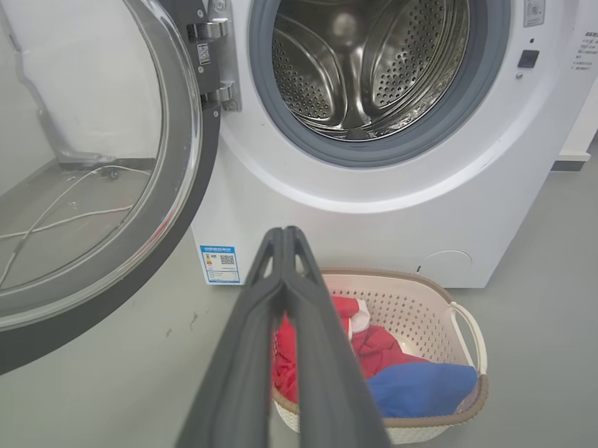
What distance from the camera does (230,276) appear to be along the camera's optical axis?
658 mm

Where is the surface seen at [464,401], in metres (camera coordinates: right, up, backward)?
(0.208, -0.224, -0.384)

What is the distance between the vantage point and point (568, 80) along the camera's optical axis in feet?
1.29

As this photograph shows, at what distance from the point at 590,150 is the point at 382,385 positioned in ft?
5.11

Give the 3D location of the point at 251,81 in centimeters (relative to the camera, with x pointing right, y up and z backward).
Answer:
(-6.8, 20.4, -43.2)

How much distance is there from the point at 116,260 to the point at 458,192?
50.1 centimetres

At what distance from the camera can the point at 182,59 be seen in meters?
0.30

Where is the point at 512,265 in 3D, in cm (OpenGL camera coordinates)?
(53.3, -10.4, -75.8)

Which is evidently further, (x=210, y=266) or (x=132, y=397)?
(x=210, y=266)

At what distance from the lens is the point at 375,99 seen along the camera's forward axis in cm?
80.4

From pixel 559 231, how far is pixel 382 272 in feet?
2.24

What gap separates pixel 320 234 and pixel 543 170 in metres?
0.38

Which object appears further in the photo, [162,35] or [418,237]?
[418,237]

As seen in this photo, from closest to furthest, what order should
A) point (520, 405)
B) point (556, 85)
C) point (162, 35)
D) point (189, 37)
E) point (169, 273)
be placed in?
point (162, 35)
point (189, 37)
point (556, 85)
point (520, 405)
point (169, 273)

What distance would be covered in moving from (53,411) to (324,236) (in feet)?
1.82

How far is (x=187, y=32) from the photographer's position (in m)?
0.33

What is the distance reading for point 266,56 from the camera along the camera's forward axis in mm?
409

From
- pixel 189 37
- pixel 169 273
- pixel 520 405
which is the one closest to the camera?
pixel 189 37

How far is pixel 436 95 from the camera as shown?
47.5 centimetres

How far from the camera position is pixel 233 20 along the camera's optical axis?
1.265ft

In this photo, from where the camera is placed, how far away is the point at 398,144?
0.49 meters

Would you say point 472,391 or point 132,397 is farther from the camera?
point 132,397

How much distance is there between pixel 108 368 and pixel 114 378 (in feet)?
0.09
